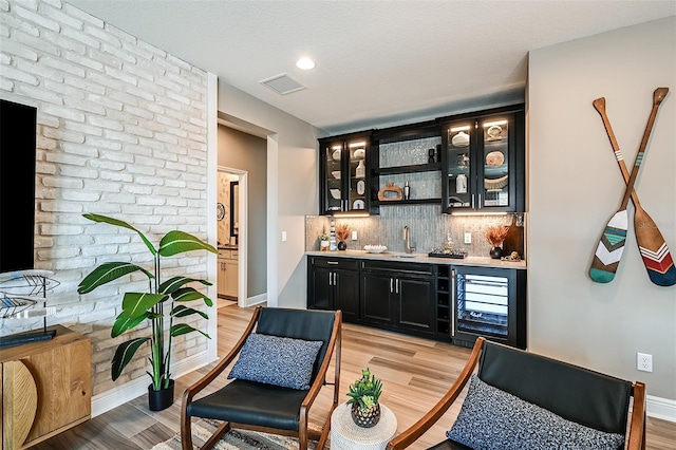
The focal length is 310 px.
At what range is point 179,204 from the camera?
2830 mm

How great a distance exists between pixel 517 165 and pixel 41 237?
4.27 meters

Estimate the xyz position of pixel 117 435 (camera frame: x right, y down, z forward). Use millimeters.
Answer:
(-1444, 1381, 2029)

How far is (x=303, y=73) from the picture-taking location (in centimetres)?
307

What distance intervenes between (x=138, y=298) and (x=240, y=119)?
2298 millimetres

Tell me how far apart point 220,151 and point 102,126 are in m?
2.36

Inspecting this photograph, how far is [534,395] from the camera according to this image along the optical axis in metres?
1.40

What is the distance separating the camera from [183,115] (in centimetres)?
287

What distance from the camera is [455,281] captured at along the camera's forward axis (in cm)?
354

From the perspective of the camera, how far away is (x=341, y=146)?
4.70 m

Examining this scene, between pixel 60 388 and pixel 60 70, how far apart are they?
2012mm

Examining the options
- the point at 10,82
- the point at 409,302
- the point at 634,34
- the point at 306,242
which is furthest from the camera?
the point at 306,242

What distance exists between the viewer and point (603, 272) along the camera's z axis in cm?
235

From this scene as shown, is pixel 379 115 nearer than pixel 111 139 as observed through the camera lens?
No

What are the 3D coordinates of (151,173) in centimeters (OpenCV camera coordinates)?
(-158, -43, 262)

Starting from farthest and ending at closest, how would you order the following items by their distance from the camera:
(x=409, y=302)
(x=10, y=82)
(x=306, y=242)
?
(x=306, y=242) > (x=409, y=302) > (x=10, y=82)

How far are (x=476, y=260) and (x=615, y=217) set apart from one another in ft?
4.82

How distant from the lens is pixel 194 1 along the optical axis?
208 cm

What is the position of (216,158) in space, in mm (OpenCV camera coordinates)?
(-1238, -670, 3141)

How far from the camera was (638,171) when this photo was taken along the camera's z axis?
2.28 meters

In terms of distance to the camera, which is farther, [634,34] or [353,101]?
[353,101]

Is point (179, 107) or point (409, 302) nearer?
point (179, 107)

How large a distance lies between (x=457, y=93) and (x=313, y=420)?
357 cm
